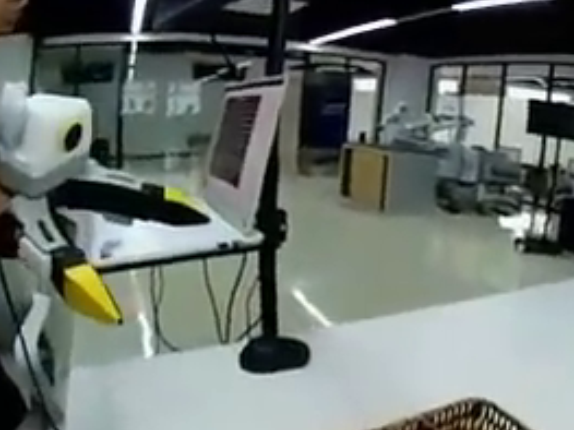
How far is the spot at pixel (90,383) from me, looking through this camera? Answer: Maybe 0.57 metres.
The spot at pixel (529,350) — depth? Answer: 0.64 metres.
Which of the spot at pixel (127,417) and the spot at pixel (317,38) is at the greater distance from the camera? Answer: That's the spot at pixel (317,38).
So which is further, the spot at pixel (206,293) or the spot at pixel (509,97)? Answer: The spot at pixel (509,97), by depth.
